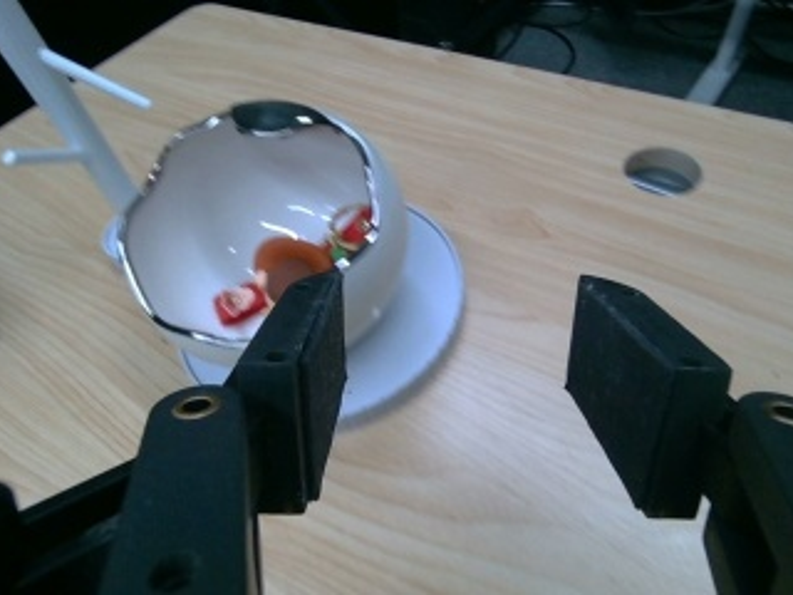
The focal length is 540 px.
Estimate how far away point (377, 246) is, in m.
0.23
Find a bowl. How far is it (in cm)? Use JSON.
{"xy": [268, 204], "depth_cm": 30.8}
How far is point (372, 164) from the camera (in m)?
0.24
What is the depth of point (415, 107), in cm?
44.0
